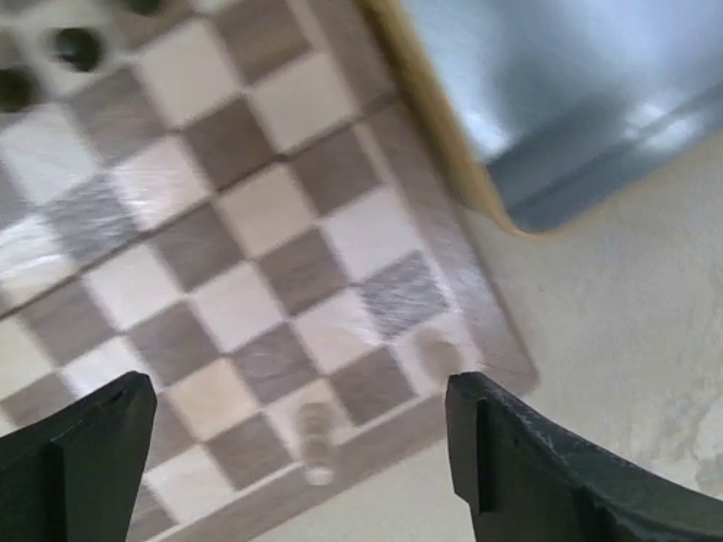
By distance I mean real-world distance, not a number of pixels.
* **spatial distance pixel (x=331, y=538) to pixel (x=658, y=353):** 190 mm
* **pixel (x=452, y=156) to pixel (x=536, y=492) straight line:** 162 mm
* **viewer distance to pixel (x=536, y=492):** 92 mm
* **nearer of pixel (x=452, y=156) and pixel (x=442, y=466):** pixel (x=452, y=156)
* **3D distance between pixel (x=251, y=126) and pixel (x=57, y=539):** 170 mm
